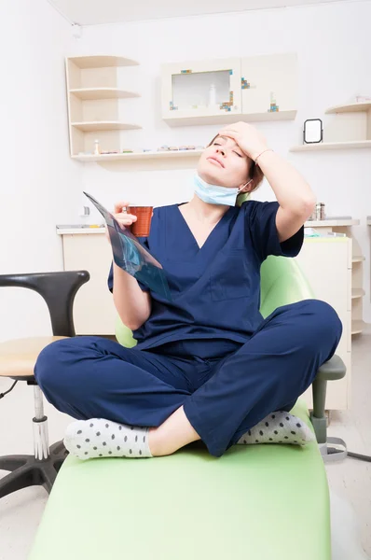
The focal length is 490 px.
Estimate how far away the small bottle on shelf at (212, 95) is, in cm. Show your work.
Opposite edges: (212, 83), (212, 110)
Physical size: about 18.6 cm
Size in pixels = 110 - 83 = 27 px
Depth = focal length * physical size / size in pixels = 490 * 18.6 / 27 = 337.6 cm
